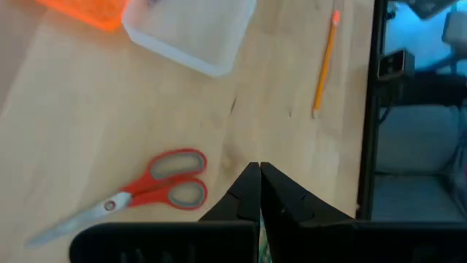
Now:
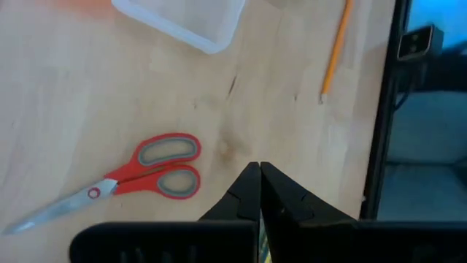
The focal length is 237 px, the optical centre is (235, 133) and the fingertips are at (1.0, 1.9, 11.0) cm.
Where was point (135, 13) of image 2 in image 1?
[148, 44]
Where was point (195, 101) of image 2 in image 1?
[200, 121]
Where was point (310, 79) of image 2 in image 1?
[302, 98]
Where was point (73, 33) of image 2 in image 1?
[92, 63]
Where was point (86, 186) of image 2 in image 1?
[102, 199]
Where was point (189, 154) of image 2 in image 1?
[196, 168]
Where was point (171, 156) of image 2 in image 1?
[180, 170]
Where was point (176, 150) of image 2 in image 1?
[184, 165]
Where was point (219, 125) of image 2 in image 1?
[222, 141]
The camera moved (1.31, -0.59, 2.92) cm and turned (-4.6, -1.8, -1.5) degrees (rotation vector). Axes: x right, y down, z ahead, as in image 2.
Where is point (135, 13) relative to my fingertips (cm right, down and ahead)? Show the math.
Match in image 1: (148, 44)
Lens distortion: small
Corrected for the turn = (148, 44) rotated by (4.6, 1.8, 1.5) degrees = (156, 20)
Disparity in x = 156 − 135 = 21 px
Pixels from centre = 156 − 235 = -79 px
Depth = (focal length × move right − pixels from centre × move ahead) / disparity = (237 × 1.31 − (-79) × 2.92) / 21 = (310.47 − (-230.68)) / 21 = 541.15 / 21 = 25.8 cm
Right of the camera ≈ -11.0 cm
Down from the camera ≈ -13.2 cm
Offset = (right, down, depth) − fingertips = (-11.0, -13.2, 25.8) − (1.0, 1.9, 11.0) = (-12.0, -15.1, 14.8) cm
Would the fingertips close on that exact spot? no
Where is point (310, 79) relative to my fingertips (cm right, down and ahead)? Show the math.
Match in image 1: (302, 98)
Lens distortion: small
Corrected for the turn = (302, 98) rotated by (4.6, 1.8, 1.5) degrees = (312, 80)
Disparity in x = 312 − 310 = 2 px, too small to triangulate
Depth by eye ≈ 32.7 cm
Right of the camera = (x − centre x) × depth / focal length = (310 − 235) × 32.7 / 237 = 10.3 cm
Down from the camera = (y − centre y) × depth / focal length = (79 − 133) × 32.7 / 237 = -7.5 cm
Offset = (right, down, depth) − fingertips = (10.3, -7.5, 32.7) − (1.0, 1.9, 11.0) = (9.3, -9.4, 21.7) cm
Would the fingertips close on that exact spot? no
